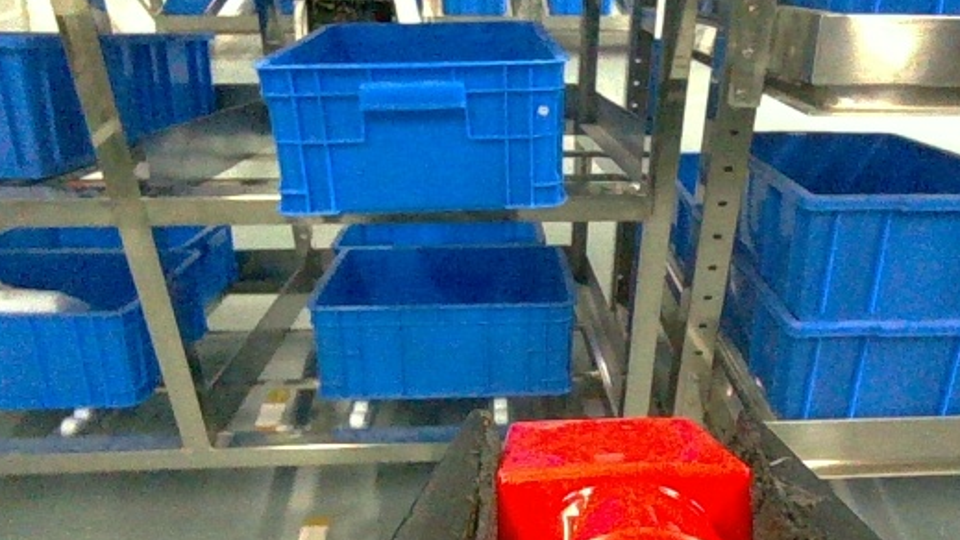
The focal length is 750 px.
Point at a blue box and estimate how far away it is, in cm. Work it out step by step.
Location: (413, 322)
Endpoints: (313, 324), (572, 321)
Span in the image = √((572 - 313)² + (324 - 321)²) = 259 px
Physical span ≈ 40.4 cm
Distance = focal length × physical span / span in the image = 750 × 40.4 / 259 = 117.0 cm
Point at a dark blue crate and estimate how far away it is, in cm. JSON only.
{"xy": [861, 224], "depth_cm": 92.3}
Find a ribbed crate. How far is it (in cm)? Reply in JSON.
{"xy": [67, 359], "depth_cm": 115.2}
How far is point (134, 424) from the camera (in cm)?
129.9
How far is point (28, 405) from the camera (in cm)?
118.6
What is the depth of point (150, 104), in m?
1.21
